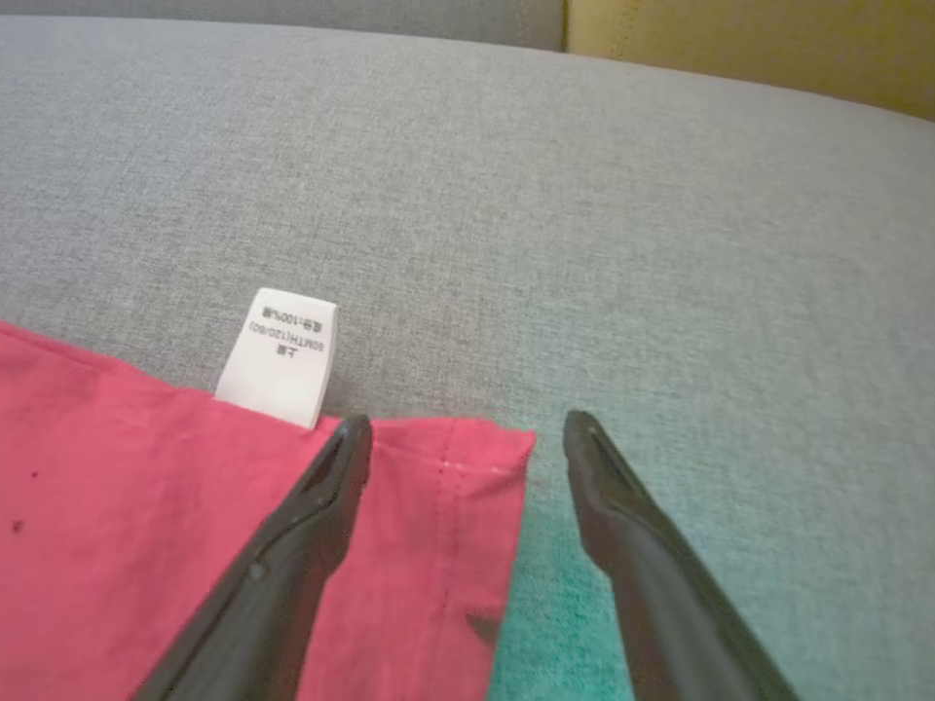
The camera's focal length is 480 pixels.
width of the white label at [278, 355]?
0.026 m
